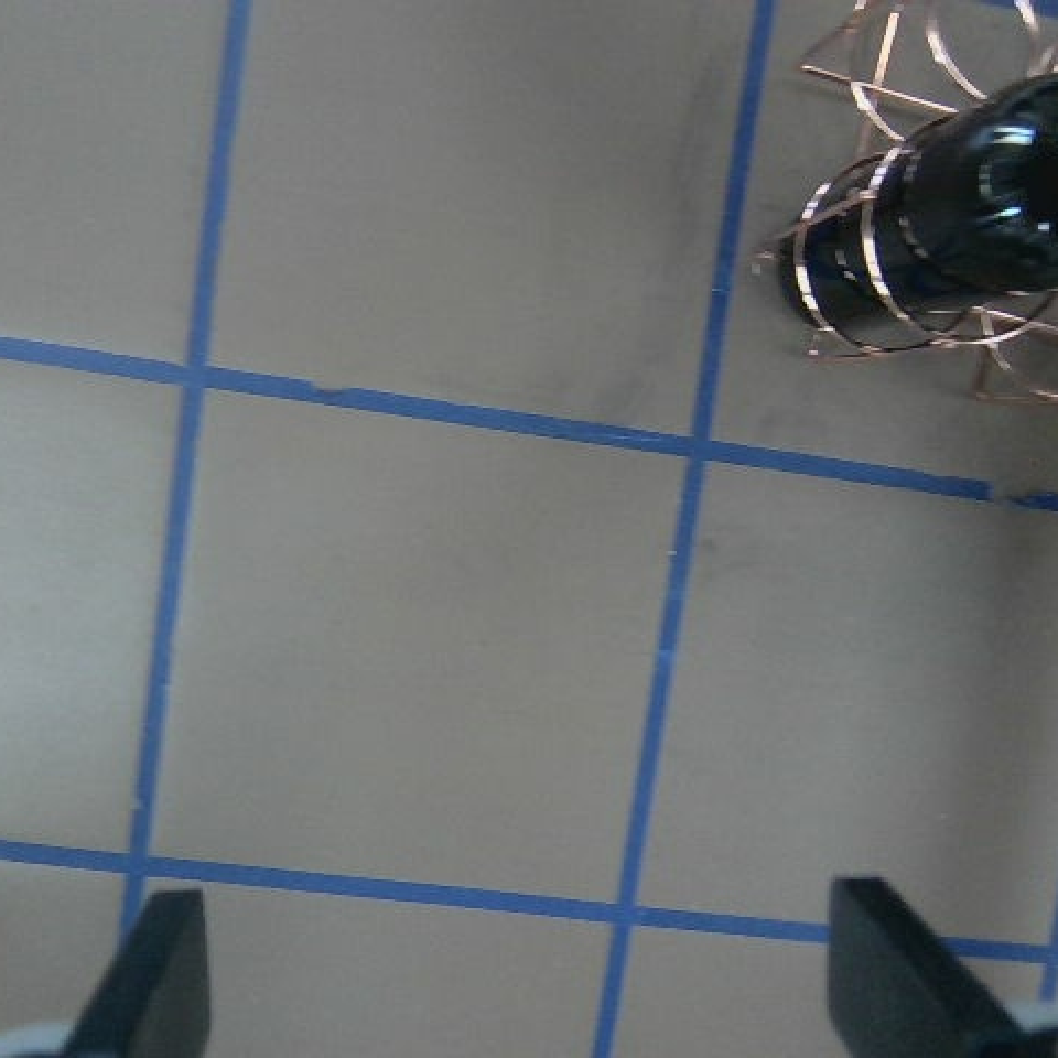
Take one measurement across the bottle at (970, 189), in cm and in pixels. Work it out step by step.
Real size: about 6.4 cm
Edge pixels: (951, 118), (999, 294)
Size in the image = sqrt((999 - 951)^2 + (294 - 118)^2) = 182 px
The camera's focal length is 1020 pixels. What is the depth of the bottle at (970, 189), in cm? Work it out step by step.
Depth = focal length * real size / size in the image = 1020 * 6.4 / 182 = 35.9 cm
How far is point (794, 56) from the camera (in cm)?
48.5
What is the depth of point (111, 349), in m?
0.471
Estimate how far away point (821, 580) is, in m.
0.511
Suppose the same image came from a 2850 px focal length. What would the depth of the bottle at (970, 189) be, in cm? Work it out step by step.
Depth = focal length * real size / size in the image = 2850 * 6.4 / 182 = 100.2 cm
